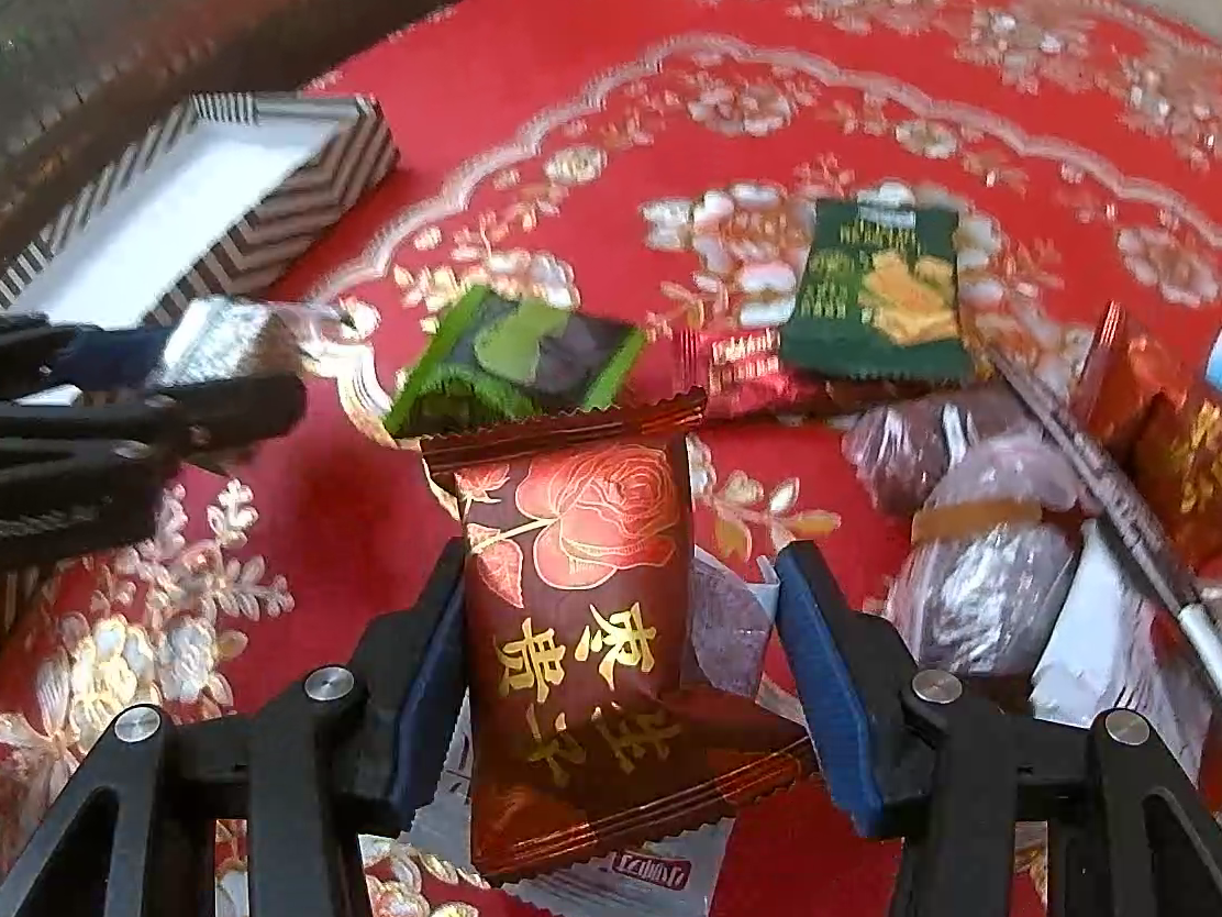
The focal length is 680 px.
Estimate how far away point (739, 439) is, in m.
0.186
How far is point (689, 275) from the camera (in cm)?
22.8
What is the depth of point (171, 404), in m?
0.130
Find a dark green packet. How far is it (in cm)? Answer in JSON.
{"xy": [500, 358], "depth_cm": 17.8}
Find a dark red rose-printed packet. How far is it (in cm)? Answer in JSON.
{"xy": [597, 755], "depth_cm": 8.7}
